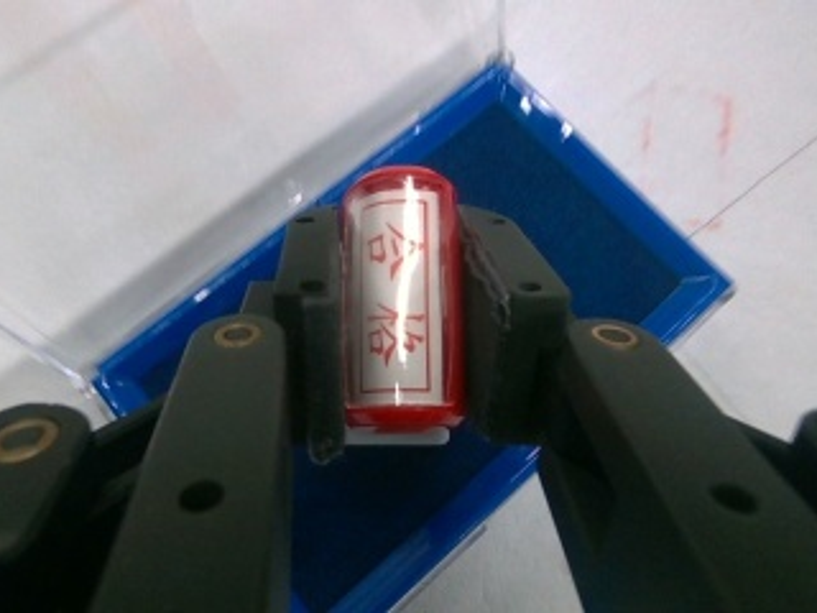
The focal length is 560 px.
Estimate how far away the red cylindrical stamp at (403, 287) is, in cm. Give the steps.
Physical span ≈ 4.8 cm
Opposite edges: (403, 167), (403, 430)
Span in pixels = 430 - 167 = 263 px
Depth = focal length · physical span / span in pixels = 560 · 4.8 / 263 = 10.2 cm
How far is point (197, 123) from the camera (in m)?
0.161
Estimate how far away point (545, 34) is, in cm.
16.9
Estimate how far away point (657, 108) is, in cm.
16.3
